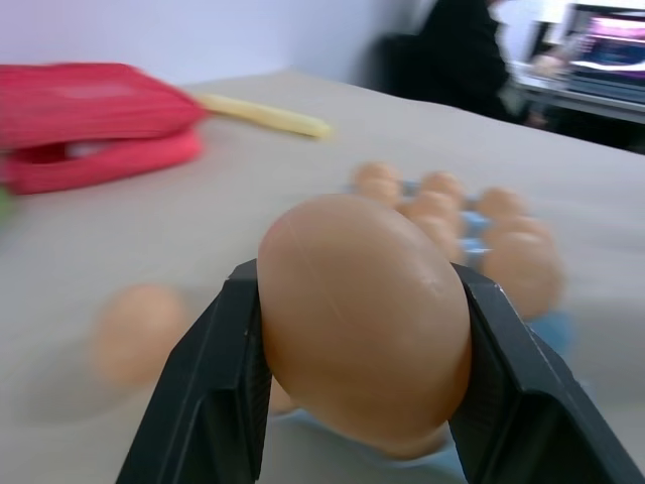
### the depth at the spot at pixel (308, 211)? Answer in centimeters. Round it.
8 cm

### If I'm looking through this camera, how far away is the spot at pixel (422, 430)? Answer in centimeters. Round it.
7 cm

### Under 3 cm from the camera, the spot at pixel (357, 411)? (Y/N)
N

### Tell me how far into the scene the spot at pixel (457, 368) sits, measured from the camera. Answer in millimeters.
69 mm

